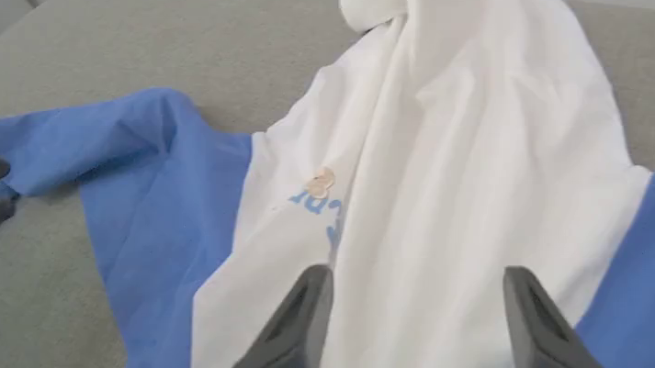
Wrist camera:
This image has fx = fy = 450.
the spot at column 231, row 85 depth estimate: 36.5 cm
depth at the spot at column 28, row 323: 28.8 cm
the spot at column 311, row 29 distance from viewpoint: 39.8 cm
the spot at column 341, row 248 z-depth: 23.1 cm
